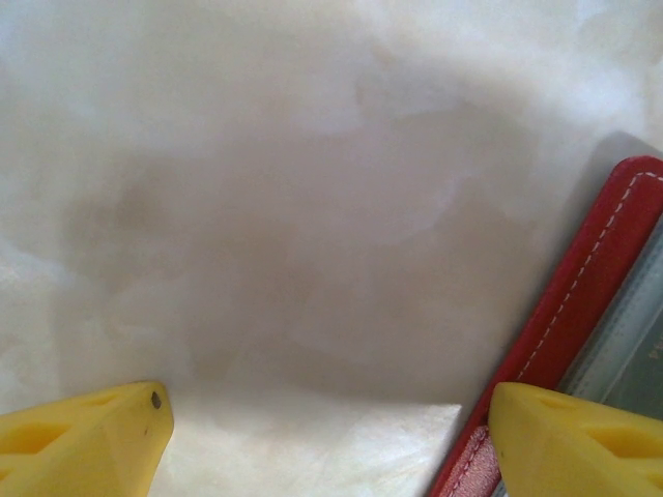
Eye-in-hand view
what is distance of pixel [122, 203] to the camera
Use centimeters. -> ~8.1cm.
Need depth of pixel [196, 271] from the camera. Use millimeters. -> ~85mm.
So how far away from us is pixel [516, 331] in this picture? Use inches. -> ~3.7in.
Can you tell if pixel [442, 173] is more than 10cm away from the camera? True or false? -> False.
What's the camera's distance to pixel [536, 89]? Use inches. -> ~3.2in.
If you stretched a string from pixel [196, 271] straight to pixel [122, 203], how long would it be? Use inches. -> ~0.8in.
